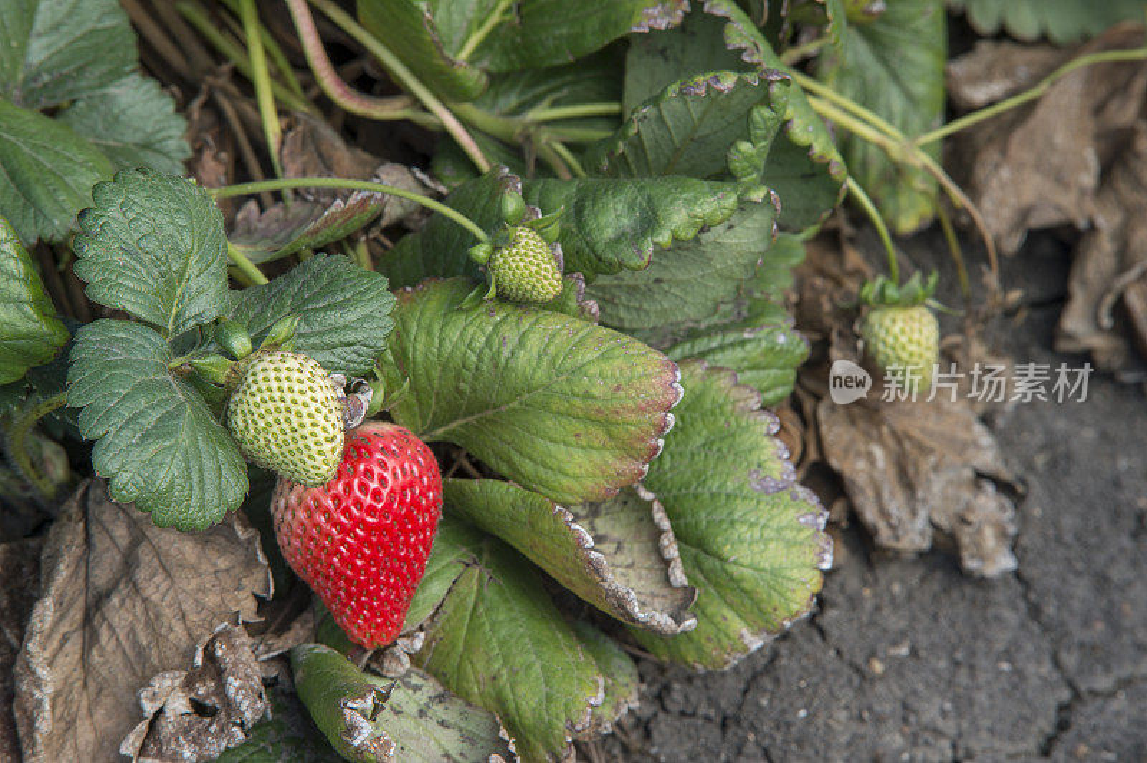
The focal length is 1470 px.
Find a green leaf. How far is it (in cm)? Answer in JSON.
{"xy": [734, 522], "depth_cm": 32.2}
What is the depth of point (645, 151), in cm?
32.7
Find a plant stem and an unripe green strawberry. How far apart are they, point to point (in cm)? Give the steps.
Plant stem: pixel (349, 187), depth ≈ 31.0 cm
Unripe green strawberry: pixel (288, 418), depth ≈ 26.1 cm
Difference in the image plane ≈ 4.8 cm
Depth difference = 31.0 − 26.1 = 4.9 cm
Total distance = √(difference in the image plane² + depth difference²) = √(4.8² + 4.9²) = 6.9 cm
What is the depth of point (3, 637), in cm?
30.5
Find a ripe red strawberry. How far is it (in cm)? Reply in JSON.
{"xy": [366, 531], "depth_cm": 28.3}
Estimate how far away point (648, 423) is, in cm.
29.1
